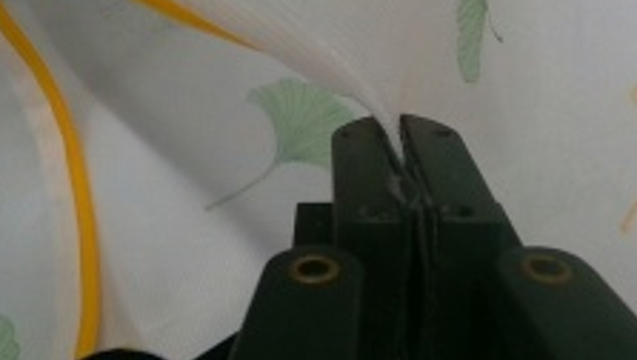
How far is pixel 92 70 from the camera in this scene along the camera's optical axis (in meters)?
0.252

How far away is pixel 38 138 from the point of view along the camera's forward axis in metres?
0.242

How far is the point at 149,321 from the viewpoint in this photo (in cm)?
20.2

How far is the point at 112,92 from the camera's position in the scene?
0.245m

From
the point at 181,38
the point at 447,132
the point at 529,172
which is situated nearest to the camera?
the point at 447,132

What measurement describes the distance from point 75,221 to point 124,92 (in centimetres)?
5.3

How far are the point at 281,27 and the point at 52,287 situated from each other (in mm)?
135

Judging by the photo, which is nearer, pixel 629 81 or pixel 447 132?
pixel 447 132

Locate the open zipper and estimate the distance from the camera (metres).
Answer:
(41, 118), 0.243 metres

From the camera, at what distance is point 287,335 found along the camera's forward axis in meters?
0.063

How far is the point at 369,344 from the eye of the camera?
0.081 meters

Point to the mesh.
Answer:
[364, 35]

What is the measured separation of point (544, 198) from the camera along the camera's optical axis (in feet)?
0.625

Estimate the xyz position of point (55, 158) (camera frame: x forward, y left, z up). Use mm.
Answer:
(238, 99, 8)

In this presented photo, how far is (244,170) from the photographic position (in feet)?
0.716

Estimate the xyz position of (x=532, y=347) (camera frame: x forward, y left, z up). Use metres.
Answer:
(0.062, -0.021, -0.017)

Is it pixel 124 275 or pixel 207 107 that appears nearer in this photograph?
pixel 124 275
